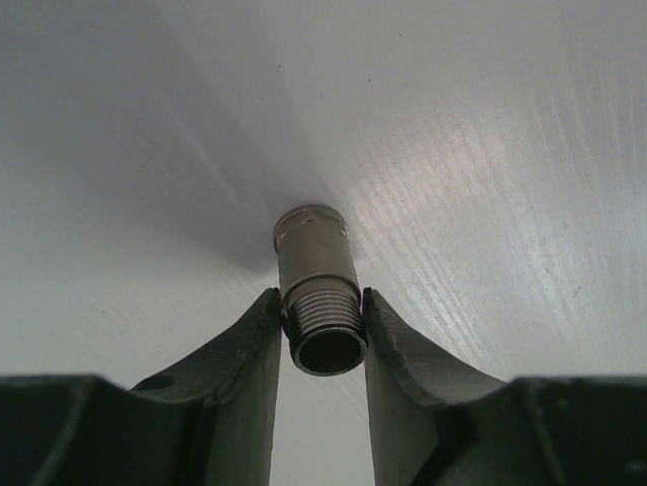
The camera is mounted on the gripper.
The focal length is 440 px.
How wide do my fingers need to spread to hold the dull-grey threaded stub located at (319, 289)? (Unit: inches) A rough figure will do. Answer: 1 inch
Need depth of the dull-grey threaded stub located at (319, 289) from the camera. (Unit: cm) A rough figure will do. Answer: 12 centimeters
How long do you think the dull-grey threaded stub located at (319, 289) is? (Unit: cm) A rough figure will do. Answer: 5 centimeters
